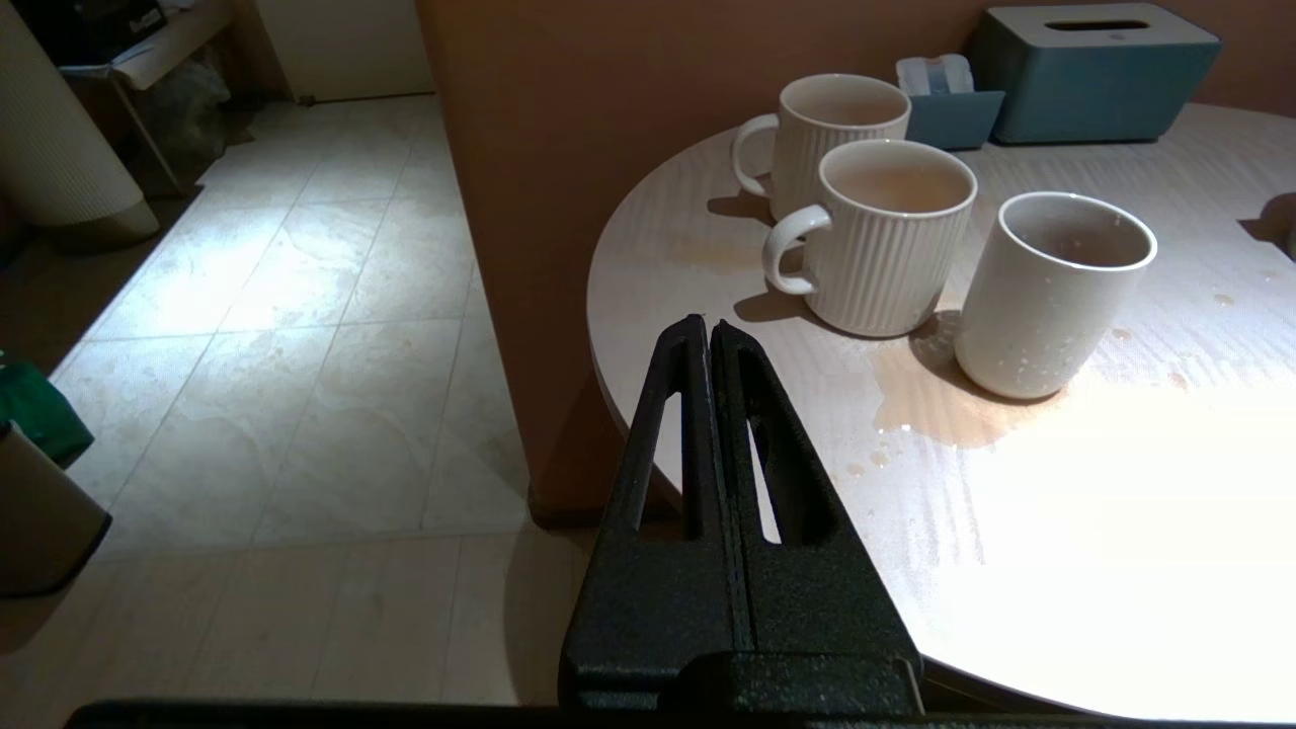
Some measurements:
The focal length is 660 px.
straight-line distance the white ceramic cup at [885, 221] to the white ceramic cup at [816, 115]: 18.8 cm
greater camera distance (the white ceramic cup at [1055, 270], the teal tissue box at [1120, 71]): The teal tissue box
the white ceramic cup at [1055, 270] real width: 7.4 cm
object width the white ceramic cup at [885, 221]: 9.1 cm
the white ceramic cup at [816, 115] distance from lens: 52.2 cm
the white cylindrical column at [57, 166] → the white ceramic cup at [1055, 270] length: 216.3 cm
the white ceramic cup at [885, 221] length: 13.2 cm
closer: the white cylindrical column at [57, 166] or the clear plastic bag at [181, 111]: The white cylindrical column
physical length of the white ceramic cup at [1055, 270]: 12.1 cm
